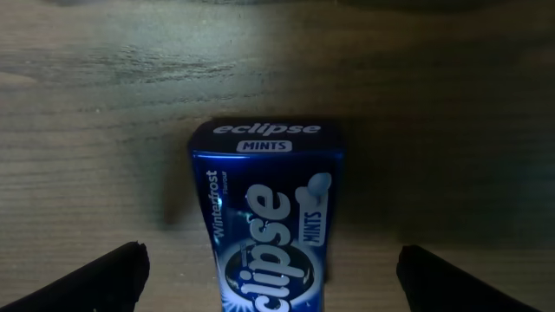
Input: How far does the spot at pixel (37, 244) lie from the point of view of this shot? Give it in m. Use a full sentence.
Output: In camera coordinates, the spot at pixel (37, 244) has a depth of 0.114 meters.
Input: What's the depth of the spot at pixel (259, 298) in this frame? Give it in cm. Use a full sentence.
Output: Relative to the camera, the spot at pixel (259, 298) sits at a depth of 9.0 centimeters.
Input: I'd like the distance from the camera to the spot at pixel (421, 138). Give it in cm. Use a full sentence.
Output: Relative to the camera, the spot at pixel (421, 138) sits at a depth of 8.8 centimeters.
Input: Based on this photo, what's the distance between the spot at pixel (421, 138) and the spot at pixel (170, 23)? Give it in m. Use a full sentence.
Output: The real-world distance between the spot at pixel (421, 138) and the spot at pixel (170, 23) is approximately 0.080 meters.
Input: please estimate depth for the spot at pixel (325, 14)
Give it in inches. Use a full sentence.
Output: The distance from the camera to the spot at pixel (325, 14) is 2.9 inches.
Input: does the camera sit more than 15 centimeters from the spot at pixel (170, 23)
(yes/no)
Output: No.
